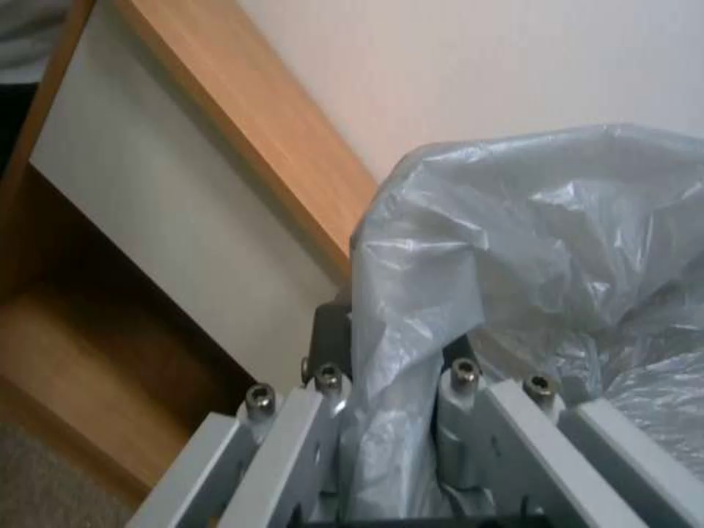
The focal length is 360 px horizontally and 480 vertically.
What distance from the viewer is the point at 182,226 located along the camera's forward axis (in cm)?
35.2

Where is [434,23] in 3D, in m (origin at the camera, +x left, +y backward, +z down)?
(-0.134, -0.583, -0.299)

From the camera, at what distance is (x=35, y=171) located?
1.150ft

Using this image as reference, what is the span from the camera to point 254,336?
0.391m

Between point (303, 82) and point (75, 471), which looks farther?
point (303, 82)

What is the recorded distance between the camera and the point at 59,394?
45.0 cm

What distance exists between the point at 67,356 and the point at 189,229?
281 millimetres

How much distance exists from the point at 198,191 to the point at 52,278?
1.115 feet

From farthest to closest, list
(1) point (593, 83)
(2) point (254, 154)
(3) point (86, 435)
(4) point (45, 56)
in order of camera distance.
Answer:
(1) point (593, 83) → (3) point (86, 435) → (4) point (45, 56) → (2) point (254, 154)

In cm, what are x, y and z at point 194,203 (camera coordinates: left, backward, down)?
(15.1, -34.3, -4.7)

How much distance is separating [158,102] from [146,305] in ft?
1.260

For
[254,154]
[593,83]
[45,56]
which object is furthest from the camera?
[593,83]

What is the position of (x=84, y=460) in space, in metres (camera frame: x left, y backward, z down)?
(0.348, -0.462, 0.187)

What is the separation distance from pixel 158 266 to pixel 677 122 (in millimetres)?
825

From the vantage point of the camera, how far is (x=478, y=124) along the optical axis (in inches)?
24.97

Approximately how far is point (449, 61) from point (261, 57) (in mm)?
309

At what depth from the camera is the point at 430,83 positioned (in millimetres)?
613

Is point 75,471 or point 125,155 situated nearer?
point 125,155

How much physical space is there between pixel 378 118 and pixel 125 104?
413 millimetres

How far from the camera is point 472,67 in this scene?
604 millimetres

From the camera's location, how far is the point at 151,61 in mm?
302

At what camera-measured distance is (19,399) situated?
0.430 meters

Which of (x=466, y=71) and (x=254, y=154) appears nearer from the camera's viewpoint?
(x=254, y=154)
